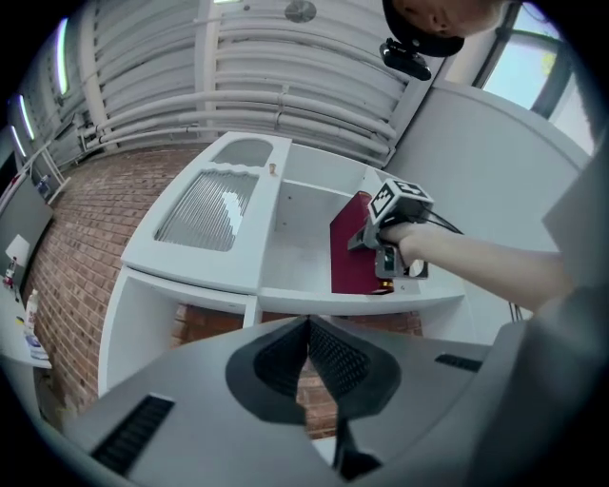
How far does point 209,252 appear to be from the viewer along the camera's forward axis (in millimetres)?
220

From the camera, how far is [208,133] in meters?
0.974

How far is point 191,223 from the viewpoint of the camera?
24.6 centimetres

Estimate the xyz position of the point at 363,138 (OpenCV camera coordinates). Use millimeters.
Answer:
(495, -882, 1001)

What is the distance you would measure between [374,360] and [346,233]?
0.362 meters

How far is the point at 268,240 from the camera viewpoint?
29.2 cm

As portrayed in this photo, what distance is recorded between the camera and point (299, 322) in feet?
0.320

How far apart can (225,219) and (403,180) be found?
1.461m

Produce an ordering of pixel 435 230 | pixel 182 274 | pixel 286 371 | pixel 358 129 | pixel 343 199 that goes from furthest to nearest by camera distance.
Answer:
pixel 358 129
pixel 343 199
pixel 182 274
pixel 435 230
pixel 286 371

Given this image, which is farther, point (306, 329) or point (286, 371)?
point (306, 329)

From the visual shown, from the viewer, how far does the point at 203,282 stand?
195mm

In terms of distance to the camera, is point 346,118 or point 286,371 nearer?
point 286,371

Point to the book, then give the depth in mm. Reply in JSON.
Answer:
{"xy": [352, 255], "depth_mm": 347}

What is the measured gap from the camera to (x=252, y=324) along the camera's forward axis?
191mm

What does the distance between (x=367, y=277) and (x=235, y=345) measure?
0.272 m

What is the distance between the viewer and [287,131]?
1.030 metres

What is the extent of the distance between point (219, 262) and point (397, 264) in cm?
29.4

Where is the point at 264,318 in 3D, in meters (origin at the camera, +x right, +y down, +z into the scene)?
(-0.139, 0.256, 0.447)
